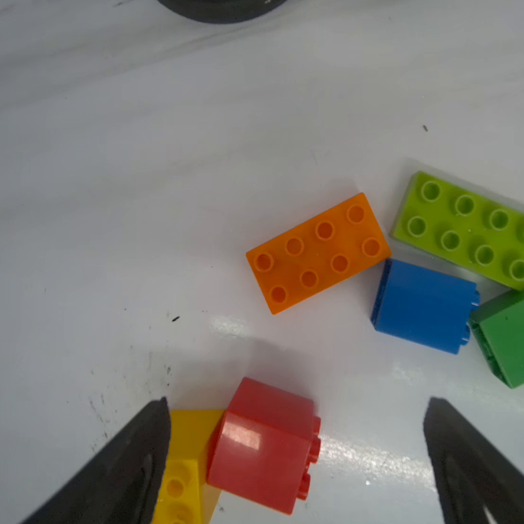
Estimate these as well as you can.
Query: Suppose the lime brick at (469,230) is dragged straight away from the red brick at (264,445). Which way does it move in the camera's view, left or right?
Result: right
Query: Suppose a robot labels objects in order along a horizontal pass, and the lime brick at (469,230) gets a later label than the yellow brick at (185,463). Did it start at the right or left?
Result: left
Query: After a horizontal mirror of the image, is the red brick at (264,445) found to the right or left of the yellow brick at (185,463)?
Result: left
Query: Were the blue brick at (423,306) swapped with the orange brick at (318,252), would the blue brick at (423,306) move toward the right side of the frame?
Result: no
